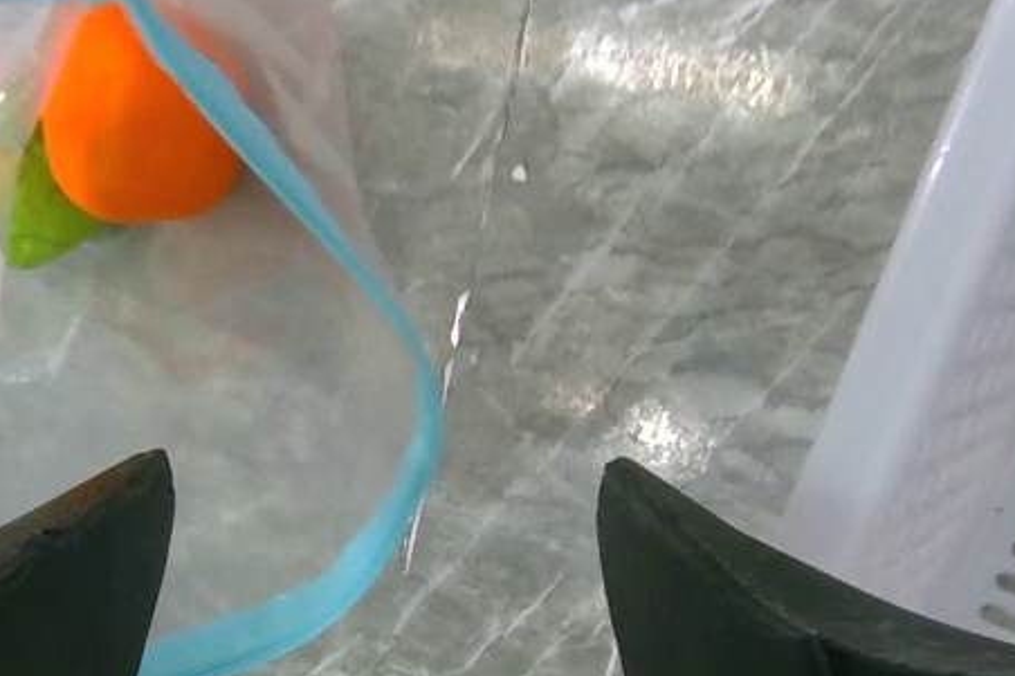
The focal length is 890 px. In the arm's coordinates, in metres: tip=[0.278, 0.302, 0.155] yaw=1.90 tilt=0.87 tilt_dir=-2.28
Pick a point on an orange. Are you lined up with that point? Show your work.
Orange: pixel (135, 158)
Where the gripper would land if lowered vertically: (641, 367)
Offset right in the picture ≈ -0.151 m
Offset up in the picture ≈ 0.064 m
Picture right, in the arm's axes = (cos(yaw), sin(yaw)) = (cos(1.90), sin(1.90)) = (-0.323, 0.946)
Picture up, in the arm's axes = (-sin(yaw), cos(yaw)) = (-0.946, -0.323)
Move = offset right * picture right + offset up * picture up = -0.151 * (-0.323, 0.946) + 0.064 * (-0.946, -0.323) = (-0.012, -0.164) m
Goal = tip + move = (0.278, 0.302) + (-0.012, -0.164) = (0.266, 0.138) m
Distance to move = sqrt((-0.012)^2 + (-0.164)^2) = 0.164 m
Lined up (within 0.02 m)? 0.164 >= 0.02, so no
